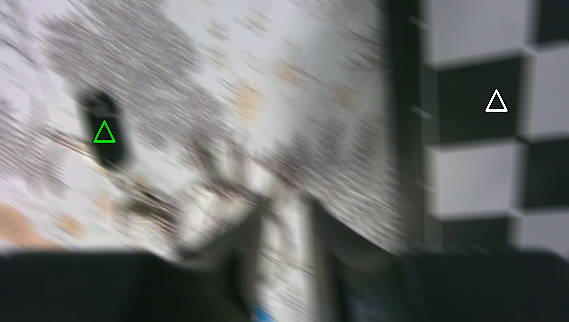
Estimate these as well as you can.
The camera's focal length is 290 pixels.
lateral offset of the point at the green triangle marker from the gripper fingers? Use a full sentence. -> Measured sideways from the fingers, the position of the point at the green triangle marker is 11.1 cm left.
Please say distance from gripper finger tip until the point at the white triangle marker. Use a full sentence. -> The separation between the fingertips and the point at the white triangle marker measures 10.2 cm.
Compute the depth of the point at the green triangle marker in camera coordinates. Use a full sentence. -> The scene depth at the point at the green triangle marker is 17.6 cm.
